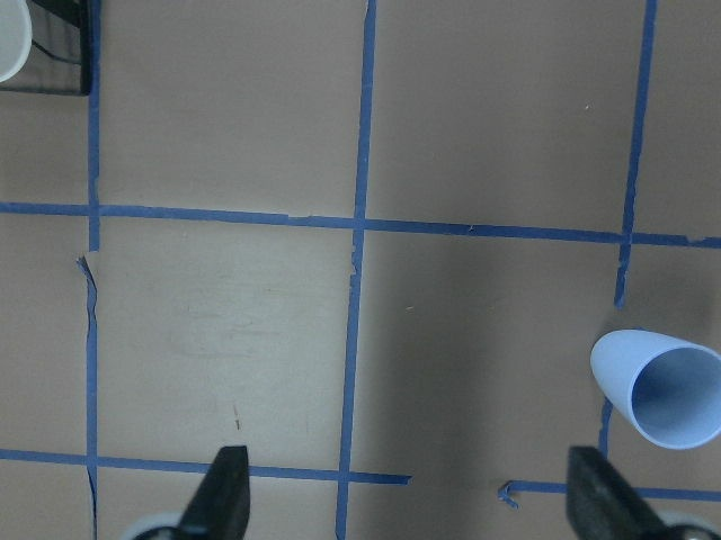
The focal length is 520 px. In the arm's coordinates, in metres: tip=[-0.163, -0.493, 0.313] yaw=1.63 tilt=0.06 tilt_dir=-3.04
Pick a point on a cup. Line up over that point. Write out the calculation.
Cup: at (659, 379)
Spot straight below the gripper: (381, 317)
Error right in the picture ≈ 0.243 m
Error up in the picture ≈ -0.057 m
Picture right, in the arm's axes = (cos(yaw), sin(yaw)) = (cos(1.63), sin(1.63)) = (-0.059, 0.998)
Picture up, in the arm's axes = (-sin(yaw), cos(yaw)) = (-0.998, -0.059)
Move = error right × picture right + error up × picture up = 0.243 × (-0.059, 0.998) + (-0.057) × (-0.998, -0.059) = (0.043, 0.246) m
New position = tip + move = (-0.163, -0.493) + (0.043, 0.246) = (-0.120, -0.247) m
Length of the move = √(0.043² + 0.246²) = 0.250 m
Lined up before the move (within 0.02 m)? 0.250 ≥ 0.02, so no
